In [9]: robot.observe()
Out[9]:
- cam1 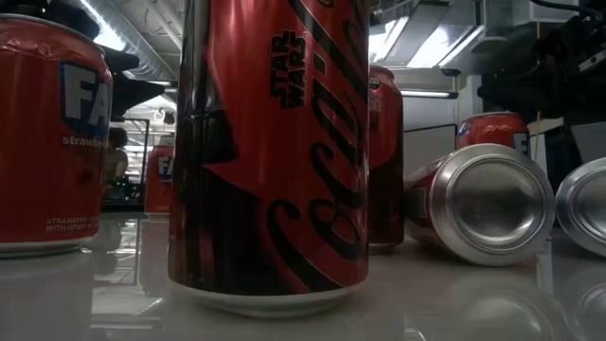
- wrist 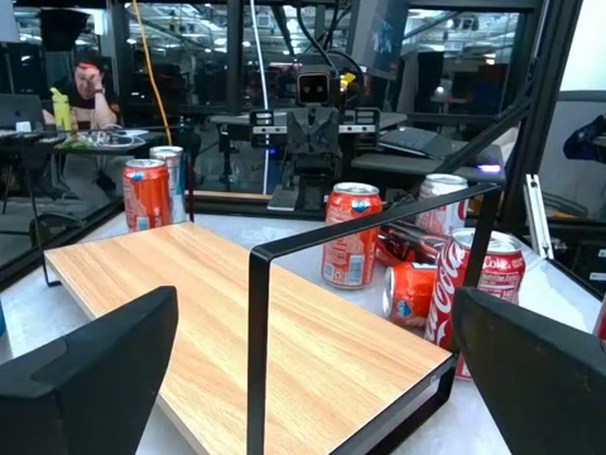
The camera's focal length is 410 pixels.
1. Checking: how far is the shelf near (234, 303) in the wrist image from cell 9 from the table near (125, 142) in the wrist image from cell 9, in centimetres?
approximately 198.8 cm
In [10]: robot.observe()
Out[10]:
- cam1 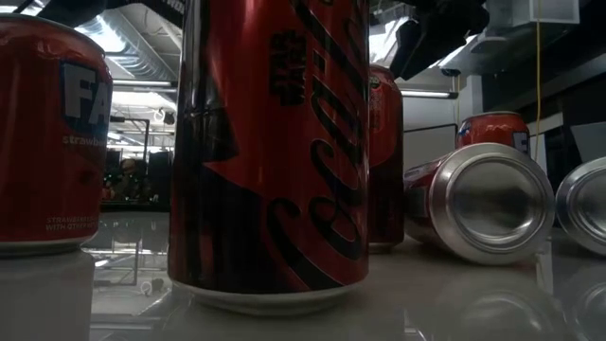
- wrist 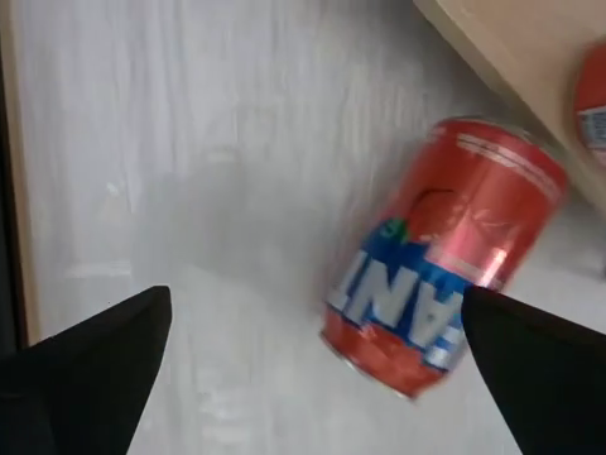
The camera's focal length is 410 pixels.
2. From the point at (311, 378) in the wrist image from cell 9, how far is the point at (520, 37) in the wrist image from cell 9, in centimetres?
approximately 385.4 cm
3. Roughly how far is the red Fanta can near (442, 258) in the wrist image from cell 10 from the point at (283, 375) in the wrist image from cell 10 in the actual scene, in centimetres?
approximately 11.3 cm
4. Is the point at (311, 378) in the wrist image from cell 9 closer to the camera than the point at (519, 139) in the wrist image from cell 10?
no
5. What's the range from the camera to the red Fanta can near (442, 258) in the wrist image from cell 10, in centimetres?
approximately 16.9 cm
